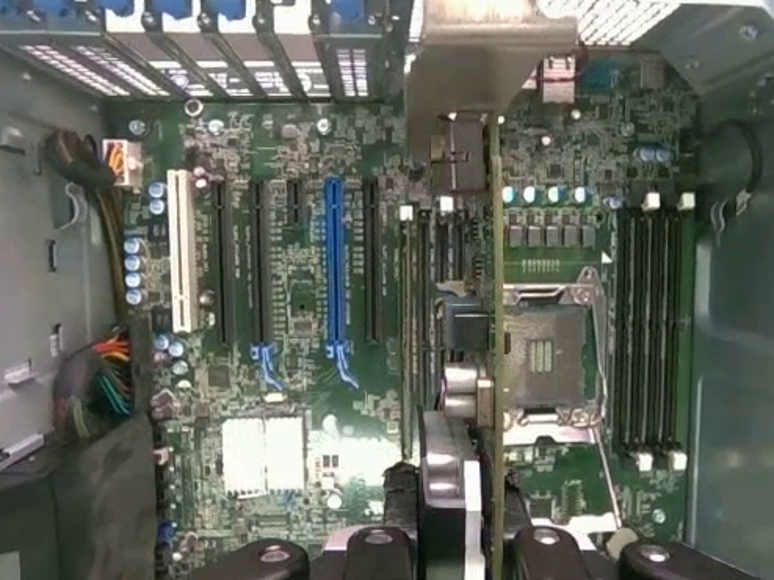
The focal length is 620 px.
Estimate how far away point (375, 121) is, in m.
0.338
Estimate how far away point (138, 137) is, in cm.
33.1
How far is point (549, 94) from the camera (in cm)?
31.3
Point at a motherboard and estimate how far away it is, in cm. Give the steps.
Pixel: (290, 240)
Opposite edges: (153, 339), (690, 297)
Size in the image = √((690 - 153)² + (339 - 297)²) = 539 px
True size ≈ 30.4 cm
Distance from the camera = focal length × true size / size in the image = 620 × 30.4 / 539 = 35.0 cm
